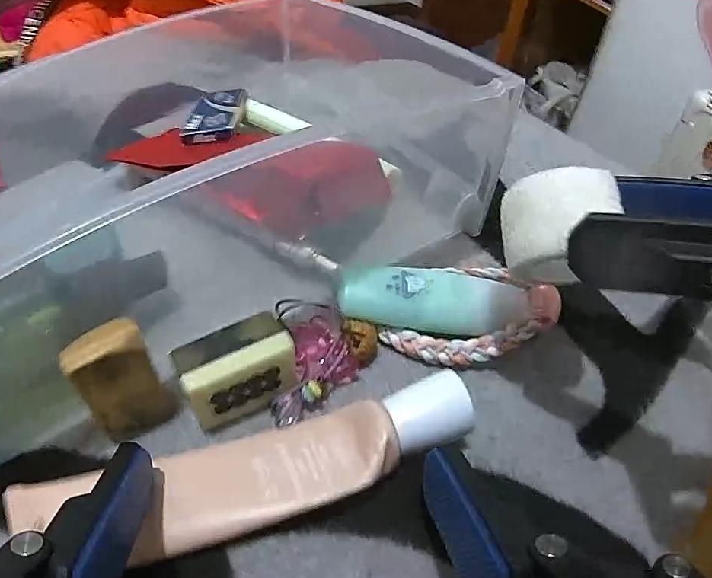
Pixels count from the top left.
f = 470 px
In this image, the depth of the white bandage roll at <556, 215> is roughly 11.4 centimeters.
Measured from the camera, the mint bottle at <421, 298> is 15.8 centimeters away.
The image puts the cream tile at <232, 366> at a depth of 12.5 centimeters.
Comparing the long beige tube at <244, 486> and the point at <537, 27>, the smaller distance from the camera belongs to the long beige tube at <244, 486>.
